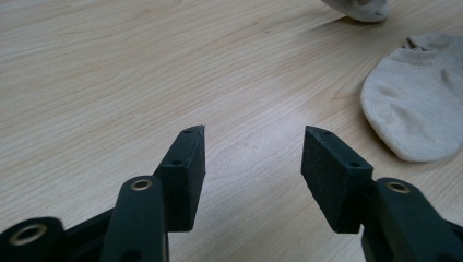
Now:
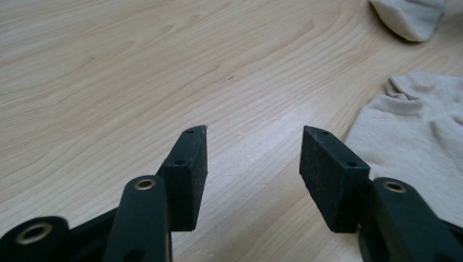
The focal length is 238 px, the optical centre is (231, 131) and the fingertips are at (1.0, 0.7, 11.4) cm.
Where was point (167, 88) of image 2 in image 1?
[213, 36]
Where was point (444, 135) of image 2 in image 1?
[452, 79]
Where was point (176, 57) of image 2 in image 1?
[219, 14]
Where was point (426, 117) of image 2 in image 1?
[438, 66]
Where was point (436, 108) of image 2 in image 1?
[448, 61]
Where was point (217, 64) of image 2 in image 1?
[256, 21]
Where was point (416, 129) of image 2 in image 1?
[428, 74]
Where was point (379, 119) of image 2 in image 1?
[396, 67]
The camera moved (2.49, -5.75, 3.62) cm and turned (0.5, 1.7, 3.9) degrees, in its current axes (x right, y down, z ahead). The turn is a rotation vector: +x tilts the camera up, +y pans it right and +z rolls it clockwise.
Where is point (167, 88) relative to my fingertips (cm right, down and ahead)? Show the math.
Match in image 1: (213, 36)
Lens distortion: small
With the camera's turn undone = (213, 36) rotated by (-0.5, -1.7, -3.9) degrees = (200, 40)
Disparity in y = 40 − 88 = -48 px
Pixels from centre = 40 − 131 = -91 px
Depth = (focal length × move down − pixels from centre × move ahead) ÷ disparity = (238 × (-5.75) − (-91) × 3.62) ÷ (-48) = (-1368.5 − (-329.42)) ÷ (-48) = -1039.08 ÷ (-48) = 21.6 cm
Right of the camera = (x − centre x) × depth ÷ focal length = (167 − 231) × 21.6 ÷ 238 = -5.8 cm
Down from the camera = (y − centre y) × depth ÷ focal length = (88 − 131) × 21.6 ÷ 238 = -3.9 cm
From the fingertips = (right, down, depth) − fingertips = (-5.8, -3.9, 21.6) − (1.0, 0.7, 11.4) = (-6.8, -4.6, 10.2) cm
Between the fingers? no
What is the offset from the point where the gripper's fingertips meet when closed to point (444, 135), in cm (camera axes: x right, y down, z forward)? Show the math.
Match in image 1: (452, 79)
Lens distortion: small
With the camera's turn undone = (452, 79) rotated by (-0.5, -1.7, -3.9) degrees = (435, 68)
Disparity in y = 68 − 135 = -67 px
Pixels from centre = 68 − 131 = -63 px
Depth = (focal length × move down − pixels from centre × move ahead) ÷ disparity = (238 × (-5.75) − (-63) × 3.62) ÷ (-67) = (-1368.5 − (-228.06)) ÷ (-67) = -1140.44 ÷ (-67) = 17.0 cm
Right of the camera ≈ 15.4 cm
Down from the camera ≈ 0.3 cm
From the fingertips = (right, down, depth) − fingertips = (15.4, 0.3, 17.0) − (1.0, 0.7, 11.4) = (14.4, -0.4, 5.6) cm
Between the fingers? no
